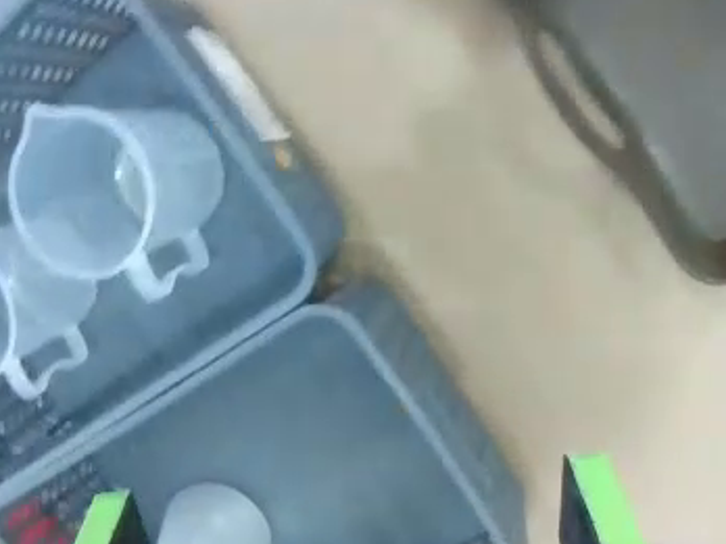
**Question:** Find the real distance, not the image one, between the spot at (99,349) and the spot at (418,215). Tell me briefly.
**Answer:** About 10.0 in.

**Question:** Determine the distance from the spot at (263,357) to the spot at (664,244). Answer in a sentence.
**Answer:** The distance is about 10.8 in.

**Question:** Tell me if the spot at (587,182) is beyond 8 in from the camera. Return a boolean.
**Answer:** True

**Question:** What's the spatial distance between the spot at (635,251) and the spot at (472,374)? Tell me briefly.
**Answer:** Best guess: 5.2 in.

**Question:** Estimate the distance between the camera and the spot at (263,357). Answer in a sentence.
**Answer:** It's roughly 20.3 in from the lens.

**Question:** Give the depth of the spot at (99,349) relative to the camera. Tell me briefly.
**Answer:** Looks like 21.0 in.

**Question:** Less than 14 in between the lens and the spot at (635,251)? Return a boolean.
**Answer:** False

**Question:** What depth does the camera see the spot at (664,244) at? Answer in a sentence.
**Answer:** The spot at (664,244) sits about 17.7 in away.

